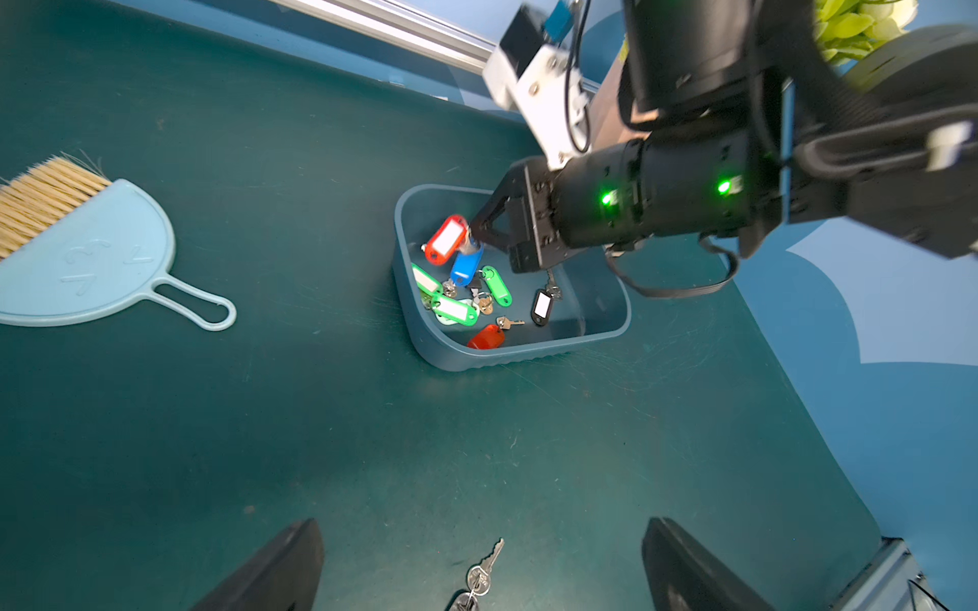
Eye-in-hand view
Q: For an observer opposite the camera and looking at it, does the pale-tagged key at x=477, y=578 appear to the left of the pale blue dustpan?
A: yes
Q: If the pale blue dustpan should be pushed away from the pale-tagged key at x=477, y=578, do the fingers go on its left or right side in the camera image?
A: right
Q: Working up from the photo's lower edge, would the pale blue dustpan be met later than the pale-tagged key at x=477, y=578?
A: yes
